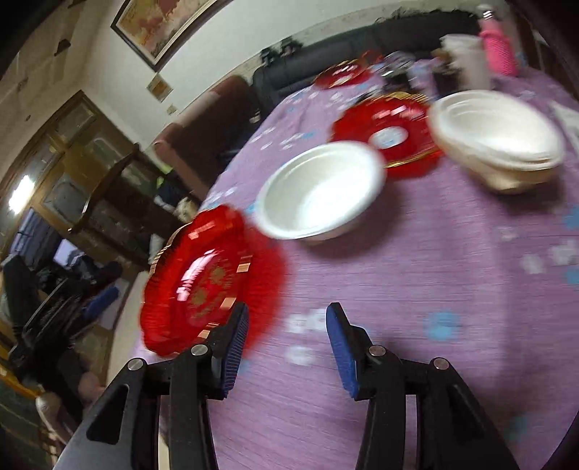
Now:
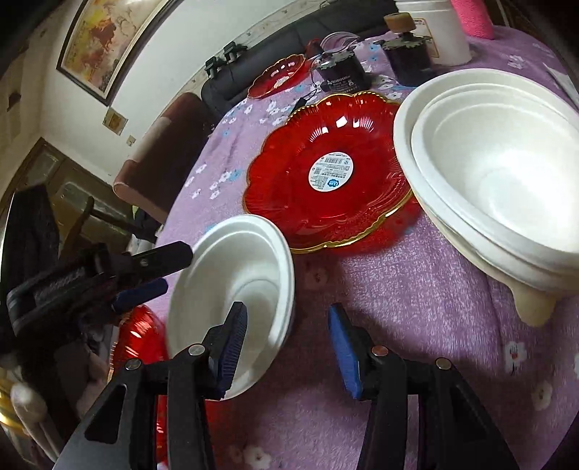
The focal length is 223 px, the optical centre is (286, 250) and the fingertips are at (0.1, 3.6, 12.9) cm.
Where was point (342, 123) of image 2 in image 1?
[397, 112]
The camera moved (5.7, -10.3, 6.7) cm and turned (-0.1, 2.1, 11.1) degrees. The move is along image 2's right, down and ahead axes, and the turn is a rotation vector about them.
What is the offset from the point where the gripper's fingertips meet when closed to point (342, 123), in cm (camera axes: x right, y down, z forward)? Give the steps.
In image 1: (397, 112)
Lens distortion: too large to triangulate
Depth by eye ≈ 17.9 cm
Right of the camera ≈ 5.2 cm
Down from the camera ≈ -11.8 cm
Offset = (right, down, depth) − fingertips = (5.2, -11.8, 17.9) − (0.1, 3.6, 12.9) = (5.1, -15.4, 5.0) cm
Between the fingers? no
